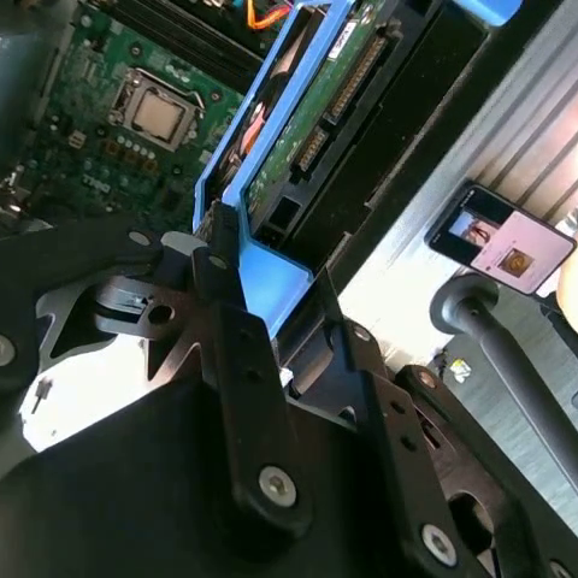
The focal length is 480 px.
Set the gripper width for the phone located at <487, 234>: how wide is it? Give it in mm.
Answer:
Close to 77 mm.
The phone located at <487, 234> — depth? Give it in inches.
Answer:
It's roughly 19.7 in from the lens.
